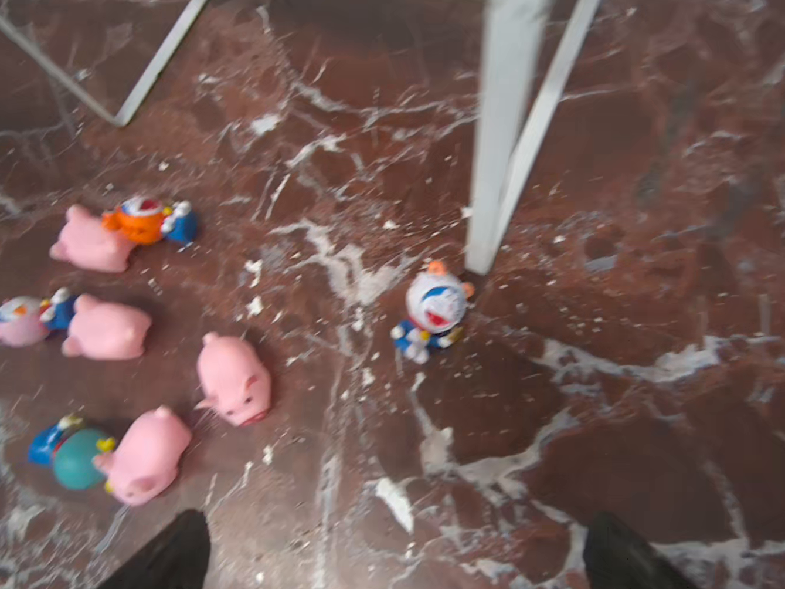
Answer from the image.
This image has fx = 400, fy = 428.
**Question:** answer left or right: which way must the pink pig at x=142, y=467 move to be horizontally centred in the image?
**Answer:** right

**Question:** Should the pink figurine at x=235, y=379 be moved right or left so that it lands in the horizontal middle of the photo?
**Answer:** right

